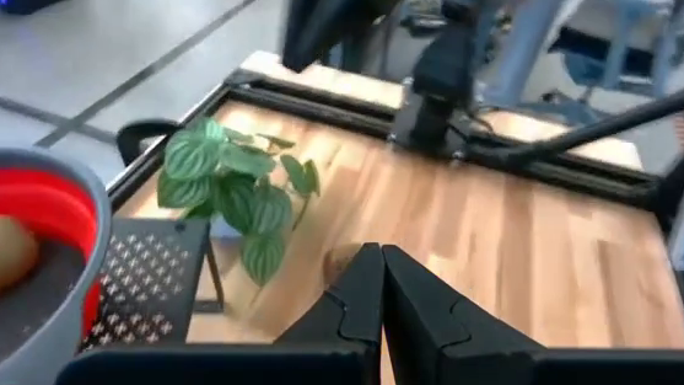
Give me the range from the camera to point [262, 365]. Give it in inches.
Around 1.3 in
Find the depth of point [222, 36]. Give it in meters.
Around 2.740 m
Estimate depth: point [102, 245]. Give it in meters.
Around 0.231 m
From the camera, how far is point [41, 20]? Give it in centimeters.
Around 270.5 cm
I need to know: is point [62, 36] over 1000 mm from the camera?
Yes
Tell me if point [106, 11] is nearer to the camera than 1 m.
No
